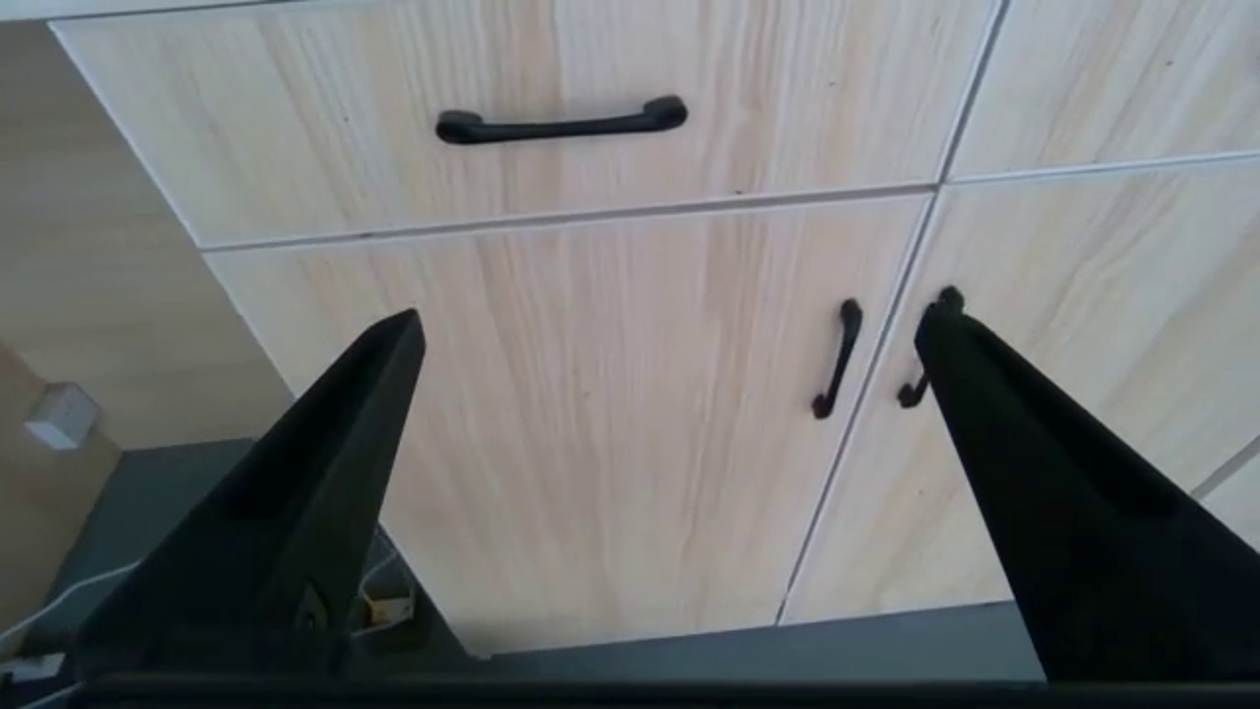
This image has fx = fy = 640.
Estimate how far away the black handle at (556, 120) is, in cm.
35.2
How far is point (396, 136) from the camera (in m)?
0.357
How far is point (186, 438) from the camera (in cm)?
126.9
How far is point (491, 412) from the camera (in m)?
0.553
